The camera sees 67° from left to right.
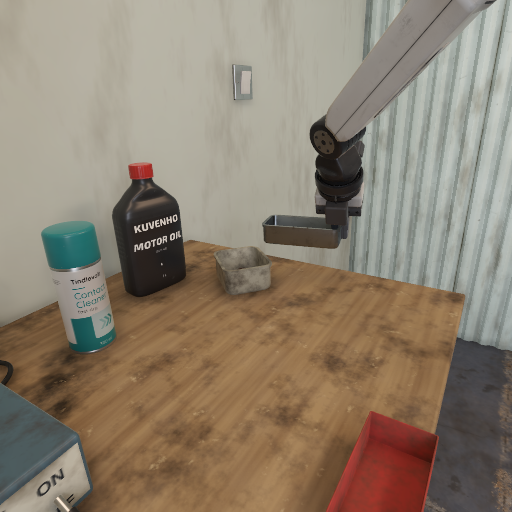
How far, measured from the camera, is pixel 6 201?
587 millimetres

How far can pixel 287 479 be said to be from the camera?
34.9 cm

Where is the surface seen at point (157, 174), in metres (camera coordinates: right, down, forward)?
(-0.216, -0.179, 0.841)

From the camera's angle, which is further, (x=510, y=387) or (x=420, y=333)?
(x=510, y=387)

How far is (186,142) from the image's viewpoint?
2.954ft

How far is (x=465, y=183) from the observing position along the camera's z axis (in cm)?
176.3

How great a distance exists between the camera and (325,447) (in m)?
0.379

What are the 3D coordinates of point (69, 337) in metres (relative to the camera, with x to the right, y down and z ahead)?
(-0.258, 0.113, 0.530)

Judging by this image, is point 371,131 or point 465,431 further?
point 371,131

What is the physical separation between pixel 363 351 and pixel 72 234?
407mm

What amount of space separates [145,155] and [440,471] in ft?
4.533

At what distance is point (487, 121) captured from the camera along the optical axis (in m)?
1.635

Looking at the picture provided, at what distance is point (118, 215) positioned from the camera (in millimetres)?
629

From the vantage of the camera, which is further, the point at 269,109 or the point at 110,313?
the point at 269,109

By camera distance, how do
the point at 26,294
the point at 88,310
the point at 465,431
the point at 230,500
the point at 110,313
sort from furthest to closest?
the point at 465,431 > the point at 26,294 > the point at 110,313 > the point at 88,310 > the point at 230,500

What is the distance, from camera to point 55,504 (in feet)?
0.998

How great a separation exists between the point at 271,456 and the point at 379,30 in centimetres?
191.0

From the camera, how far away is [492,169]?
1693mm

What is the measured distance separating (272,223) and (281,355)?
0.881 feet

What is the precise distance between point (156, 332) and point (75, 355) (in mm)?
113

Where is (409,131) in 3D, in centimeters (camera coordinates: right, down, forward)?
(72.6, -58.9, 181.3)

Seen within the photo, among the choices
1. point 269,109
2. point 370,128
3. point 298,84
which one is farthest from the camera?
point 370,128

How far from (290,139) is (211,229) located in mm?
510
